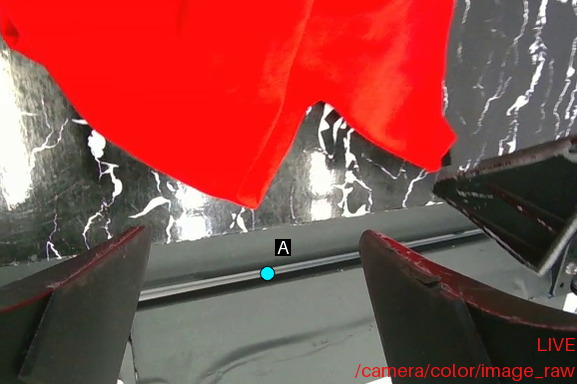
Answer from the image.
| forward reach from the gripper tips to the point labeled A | 5.2 centimeters |
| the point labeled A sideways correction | 0.7 centimeters to the right |
